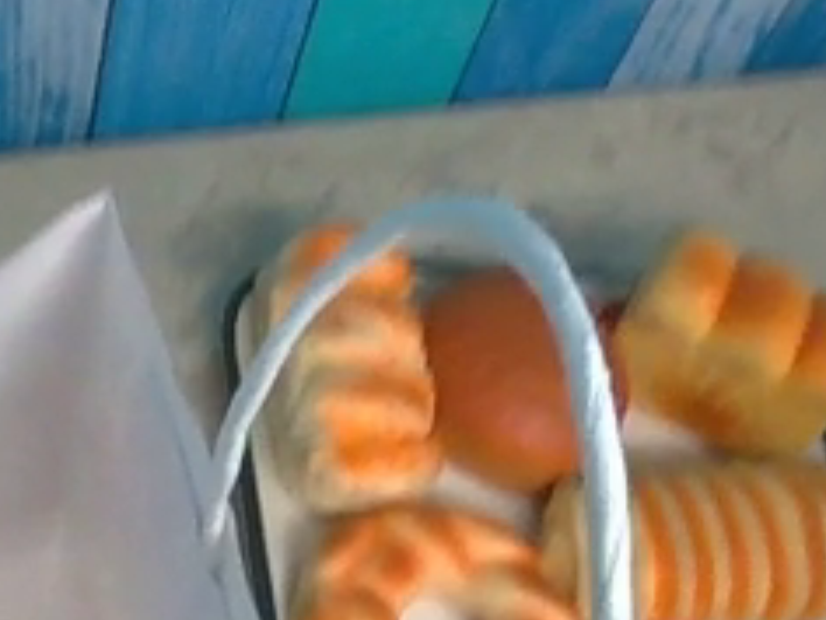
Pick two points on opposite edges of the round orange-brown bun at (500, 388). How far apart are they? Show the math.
Physical size ≈ 8.8 cm
Opposite edges: (488, 270), (511, 489)
Size in the image = √((511 − 488)² + (489 − 270)²) = 220 px
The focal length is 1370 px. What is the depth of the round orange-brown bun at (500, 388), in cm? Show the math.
Depth = focal length × physical size ÷ size in the image = 1370 × 8.8 ÷ 220 = 54.8 cm
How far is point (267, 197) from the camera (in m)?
0.606
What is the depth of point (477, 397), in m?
0.526
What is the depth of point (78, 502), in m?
0.290
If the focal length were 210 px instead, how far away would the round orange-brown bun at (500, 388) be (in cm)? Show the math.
Depth = focal length × physical size ÷ size in the image = 210 × 8.8 ÷ 220 = 8.4 cm
